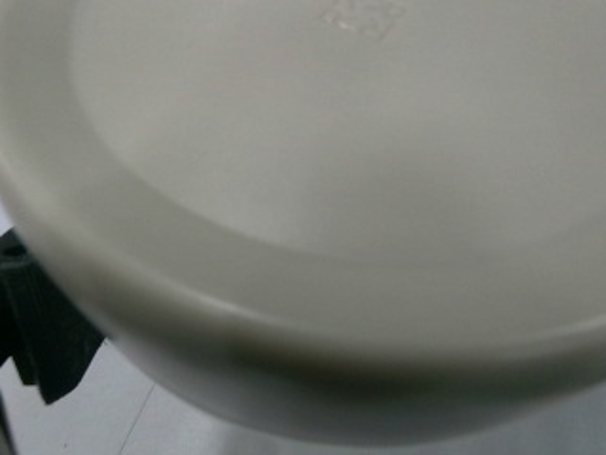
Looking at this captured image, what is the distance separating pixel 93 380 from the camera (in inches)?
6.75

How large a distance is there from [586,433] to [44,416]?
22.3 cm

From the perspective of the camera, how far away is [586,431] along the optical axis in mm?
172

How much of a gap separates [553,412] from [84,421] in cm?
19.5

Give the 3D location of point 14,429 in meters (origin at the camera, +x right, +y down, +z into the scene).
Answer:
(-0.115, 0.080, 0.160)

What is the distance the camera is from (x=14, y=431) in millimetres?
160

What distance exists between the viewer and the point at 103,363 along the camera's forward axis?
0.175 metres

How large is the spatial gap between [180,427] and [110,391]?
0.111 feet

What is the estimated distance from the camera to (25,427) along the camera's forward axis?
16.1 centimetres

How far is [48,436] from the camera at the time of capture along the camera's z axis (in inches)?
6.27

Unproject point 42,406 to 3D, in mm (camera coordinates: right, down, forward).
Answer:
(-107, 74, 165)

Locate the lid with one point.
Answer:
(347, 171)

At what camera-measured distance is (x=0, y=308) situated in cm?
6.9

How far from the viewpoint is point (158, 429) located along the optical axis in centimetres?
16.3
